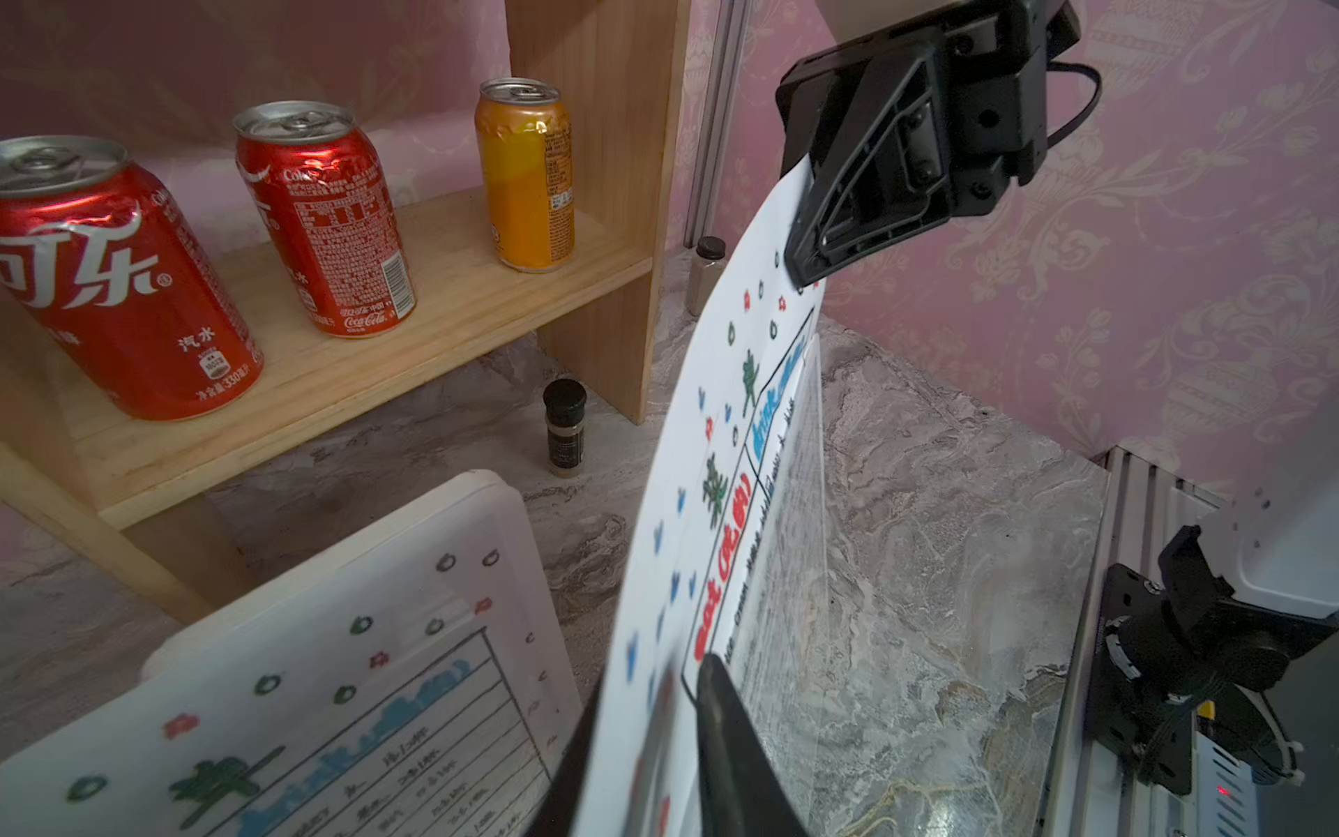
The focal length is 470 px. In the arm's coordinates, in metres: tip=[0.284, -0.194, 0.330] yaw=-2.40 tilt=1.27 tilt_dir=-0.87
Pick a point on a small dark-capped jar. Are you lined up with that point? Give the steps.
Small dark-capped jar: at (566, 427)
Going straight down, the gripper lands at: (665, 676)
Gap right in the image ≈ -0.070 m
Gap up in the image ≈ 0.288 m
Image right, in the arm's axes = (cos(yaw), sin(yaw)) = (cos(-2.40), sin(-2.40)) = (-0.737, -0.675)
Image up, in the arm's axes = (-sin(yaw), cos(yaw)) = (0.675, -0.737)
Move = gap right × image right + gap up × image up = -0.070 × (-0.737, -0.675) + 0.288 × (0.675, -0.737) = (0.246, -0.165) m
Goal = tip + move = (0.284, -0.194) + (0.246, -0.165) = (0.530, -0.359) m
Distance to move = √(0.246² + (-0.165)²) = 0.296 m
Lined up (within 0.02 m)? 0.296 ≥ 0.02, so no
